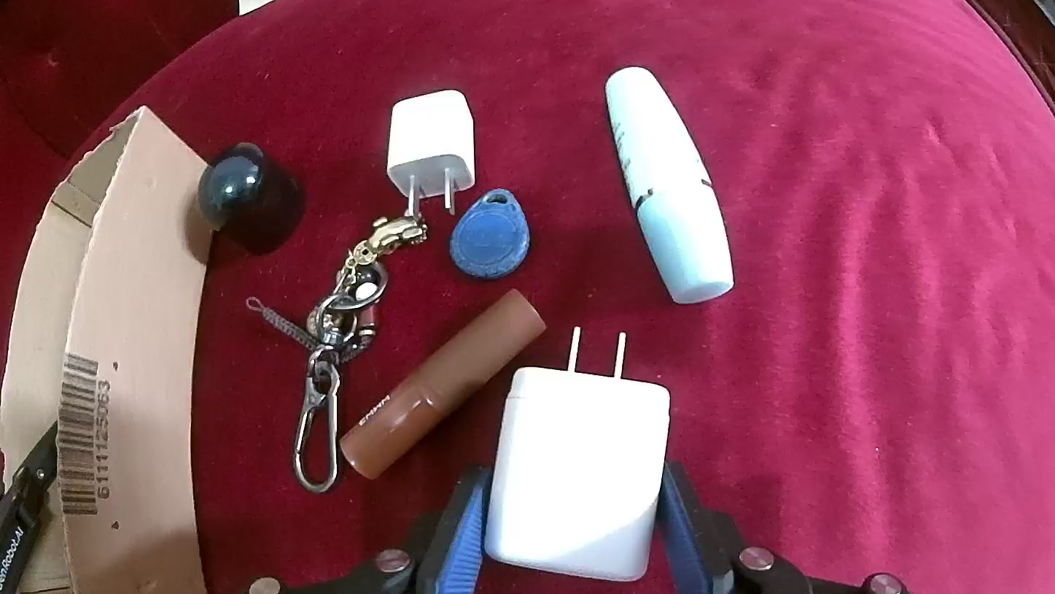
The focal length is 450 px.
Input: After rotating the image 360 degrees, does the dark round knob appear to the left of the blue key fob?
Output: yes
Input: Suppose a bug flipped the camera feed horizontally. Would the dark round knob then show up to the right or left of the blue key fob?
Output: right
